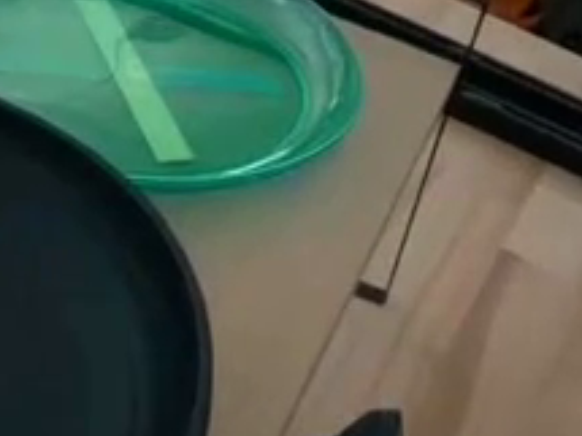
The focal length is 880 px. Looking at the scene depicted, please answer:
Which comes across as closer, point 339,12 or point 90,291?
point 90,291

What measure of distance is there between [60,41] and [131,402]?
0.184 m

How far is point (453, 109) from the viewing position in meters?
0.666

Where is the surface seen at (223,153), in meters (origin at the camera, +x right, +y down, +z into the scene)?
(-0.021, -0.021, 0.308)

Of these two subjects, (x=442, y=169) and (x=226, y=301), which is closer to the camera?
(x=226, y=301)

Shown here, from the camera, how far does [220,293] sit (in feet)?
0.856

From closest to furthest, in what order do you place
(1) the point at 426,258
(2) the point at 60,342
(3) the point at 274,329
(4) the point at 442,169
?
(2) the point at 60,342, (3) the point at 274,329, (1) the point at 426,258, (4) the point at 442,169

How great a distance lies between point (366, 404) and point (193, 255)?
19.4 cm

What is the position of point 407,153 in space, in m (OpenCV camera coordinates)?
(0.045, -0.025, 0.337)

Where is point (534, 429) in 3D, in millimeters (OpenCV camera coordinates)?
(126, 109, 436)

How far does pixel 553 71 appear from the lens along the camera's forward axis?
0.730 m

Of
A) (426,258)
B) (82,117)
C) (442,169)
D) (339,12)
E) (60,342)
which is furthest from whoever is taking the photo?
(339,12)

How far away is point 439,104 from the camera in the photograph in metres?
0.371

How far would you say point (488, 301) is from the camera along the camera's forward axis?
508 mm

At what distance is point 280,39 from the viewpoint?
1.196ft

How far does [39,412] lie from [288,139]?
0.146m

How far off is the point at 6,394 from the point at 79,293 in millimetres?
31

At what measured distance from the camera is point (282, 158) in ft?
0.995

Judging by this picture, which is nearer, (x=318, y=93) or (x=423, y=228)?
(x=318, y=93)

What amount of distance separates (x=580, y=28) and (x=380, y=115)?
2.498 m

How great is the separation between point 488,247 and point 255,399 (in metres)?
0.344

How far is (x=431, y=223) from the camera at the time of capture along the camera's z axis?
0.559m

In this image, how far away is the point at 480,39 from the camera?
0.753 meters
